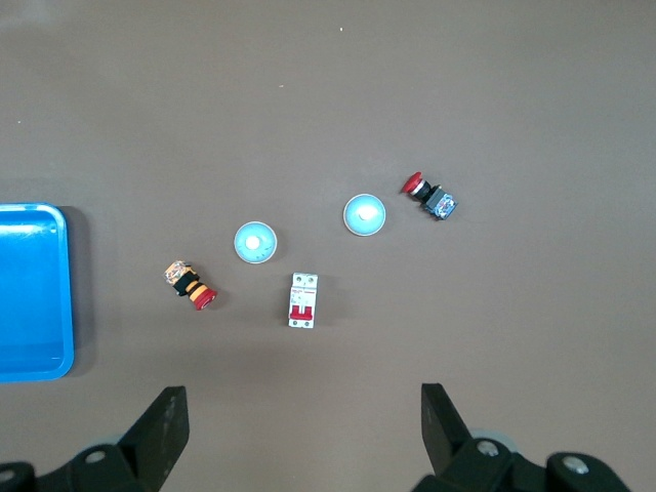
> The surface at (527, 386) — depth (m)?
0.63
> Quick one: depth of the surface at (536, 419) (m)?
0.63
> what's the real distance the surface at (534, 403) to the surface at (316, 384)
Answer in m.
0.35
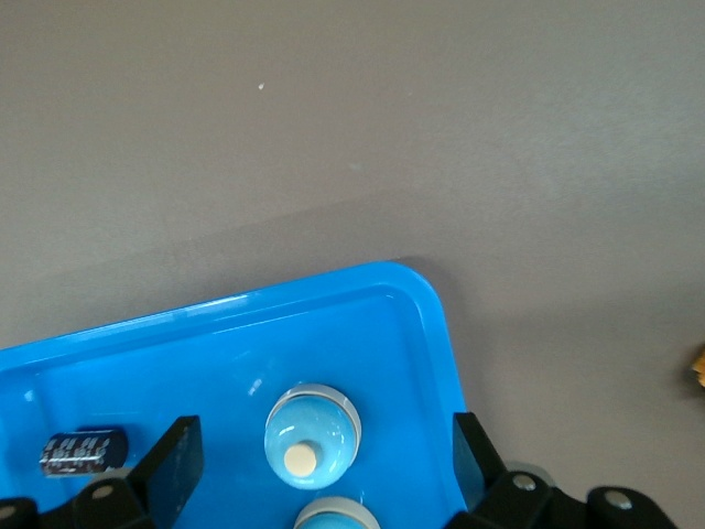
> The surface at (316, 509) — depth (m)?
0.29
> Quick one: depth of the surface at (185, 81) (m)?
0.29
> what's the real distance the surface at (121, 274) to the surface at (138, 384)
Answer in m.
0.08
